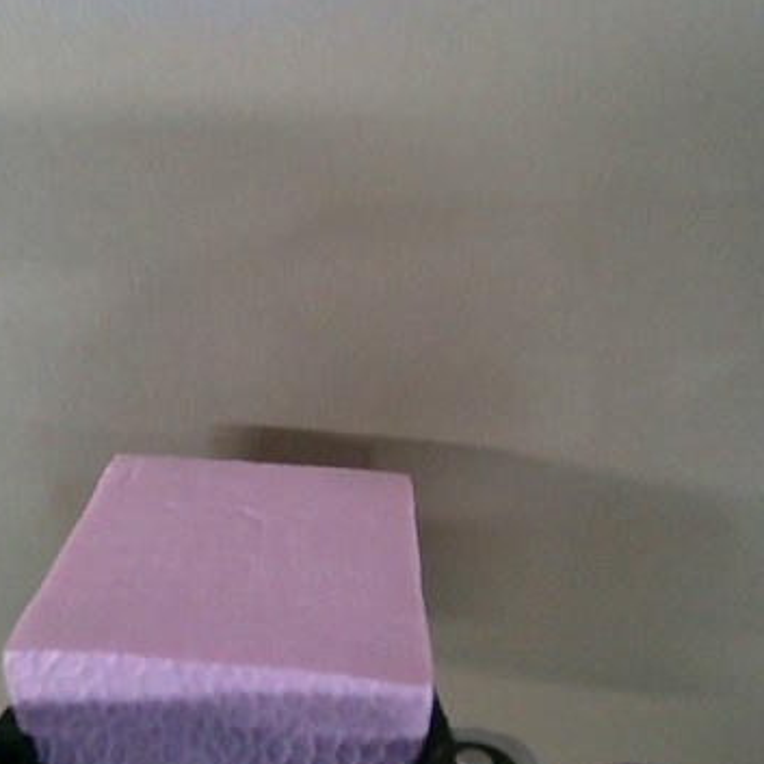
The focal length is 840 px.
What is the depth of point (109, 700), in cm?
11.8
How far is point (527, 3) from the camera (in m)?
0.144
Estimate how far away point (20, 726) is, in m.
0.122
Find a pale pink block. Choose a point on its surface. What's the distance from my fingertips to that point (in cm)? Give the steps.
Where the fingertips would meet: pixel (237, 707), depth ≈ 16.4 cm
Pale pink block: pixel (219, 656), depth ≈ 11.7 cm
Ahead = object depth - fingertip depth = 11.7 - 16.4 = -4.7 cm
Right of the fingertips ≈ 0.1 cm
Down from the fingertips ≈ -2.5 cm
Straight-line distance = √(ahead² + right² + down²) = √((-4.7)² + 0.1² + (-2.5)²) = 5.3 cm
